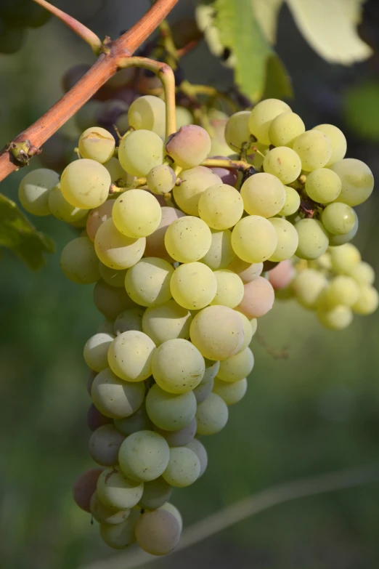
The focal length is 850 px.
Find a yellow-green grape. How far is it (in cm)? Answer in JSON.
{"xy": [217, 332], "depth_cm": 25.1}
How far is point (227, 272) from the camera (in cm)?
26.7
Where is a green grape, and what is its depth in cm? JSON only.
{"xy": [177, 366], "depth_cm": 24.7}
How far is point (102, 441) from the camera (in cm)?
26.8
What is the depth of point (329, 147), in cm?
27.7
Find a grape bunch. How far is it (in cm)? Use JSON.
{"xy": [193, 284], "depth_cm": 25.0}
